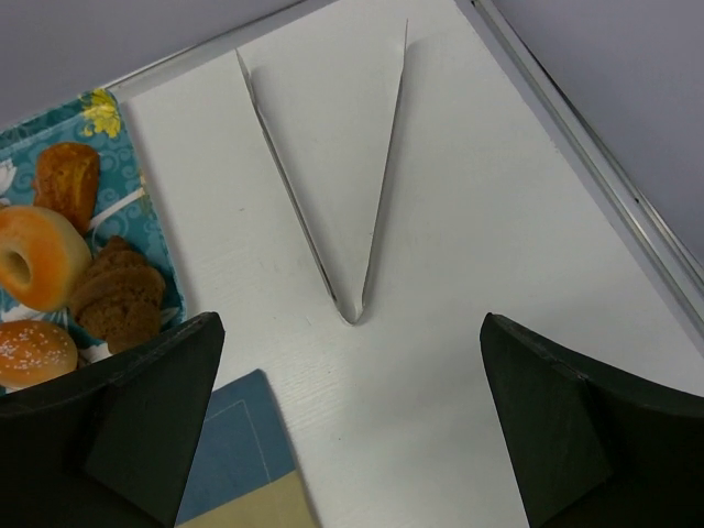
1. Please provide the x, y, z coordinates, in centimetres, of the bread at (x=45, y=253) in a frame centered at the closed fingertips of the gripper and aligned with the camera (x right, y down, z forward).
-23.4, -2.7, 18.3
